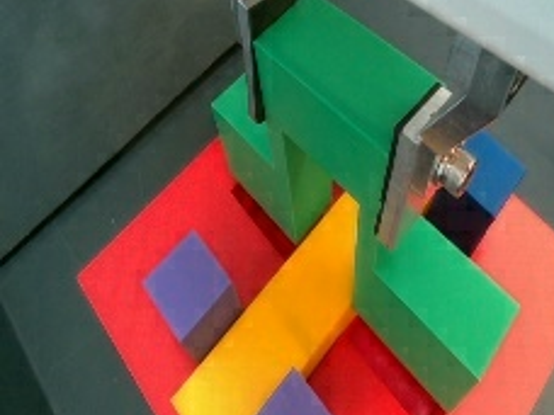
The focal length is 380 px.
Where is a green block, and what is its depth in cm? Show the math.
Location: (438, 311)
Endpoints: (382, 335), (463, 254)
Apparent size = √((463 - 382)² + (335 - 254)²) = 115 px
Actual size ≈ 5.3 cm
Depth = focal length × actual size / apparent size = 380 × 5.3 / 115 = 17.5 cm
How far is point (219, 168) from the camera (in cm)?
25.9
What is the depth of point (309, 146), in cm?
15.7
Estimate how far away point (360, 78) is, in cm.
13.5
